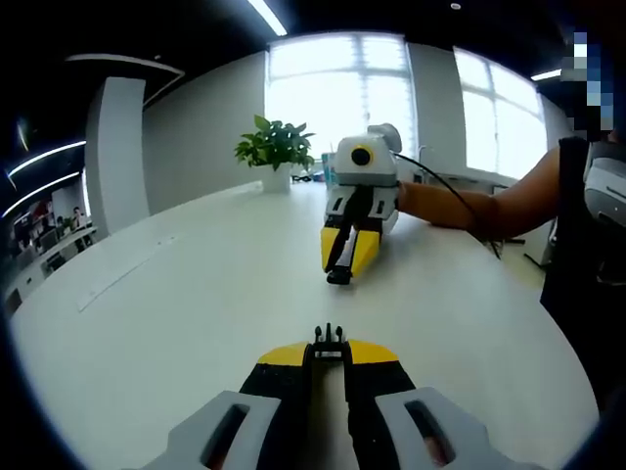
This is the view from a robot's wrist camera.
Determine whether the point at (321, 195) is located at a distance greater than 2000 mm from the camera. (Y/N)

N

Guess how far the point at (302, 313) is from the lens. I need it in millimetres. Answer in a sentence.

The camera is separated from the point at (302, 313) by 167 mm.

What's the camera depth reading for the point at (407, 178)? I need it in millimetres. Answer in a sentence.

Seen from the camera, the point at (407, 178) lies at a depth of 2024 mm.

